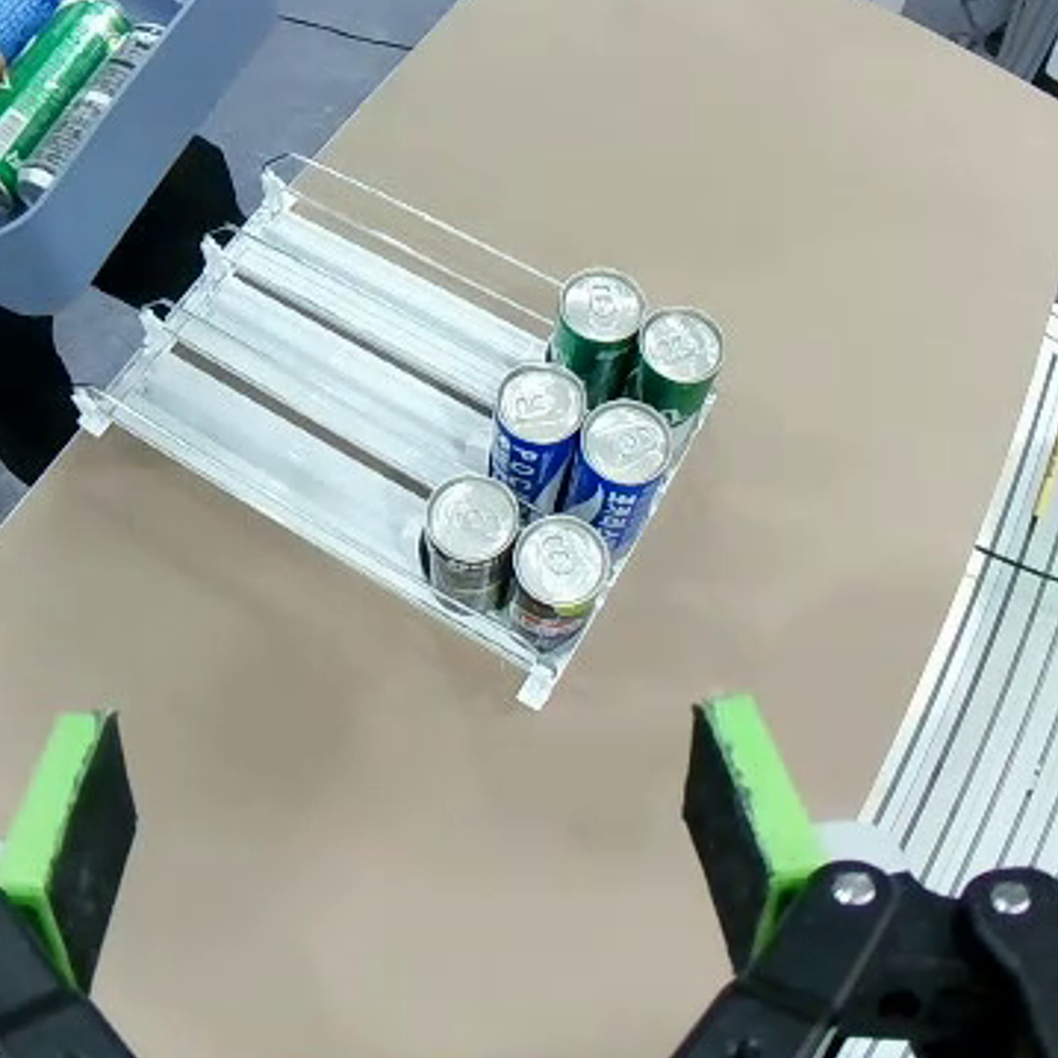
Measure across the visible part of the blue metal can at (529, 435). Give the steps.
Real size ≈ 4.4 cm
Opposite edges: (497, 428), (574, 446)
Size in pixels = sqrt((574 - 497)^2 + (446 - 428)^2) = 79 px
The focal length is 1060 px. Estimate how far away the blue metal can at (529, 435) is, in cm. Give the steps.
Depth = focal length * real size / size in pixels = 1060 * 4.4 / 79 = 59.0 cm
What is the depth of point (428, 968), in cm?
57.5
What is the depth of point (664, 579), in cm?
68.5
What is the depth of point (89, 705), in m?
0.651
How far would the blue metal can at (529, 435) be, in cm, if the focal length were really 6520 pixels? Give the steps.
Depth = focal length * real size / size in pixels = 6520 * 4.4 / 79 = 363.1 cm
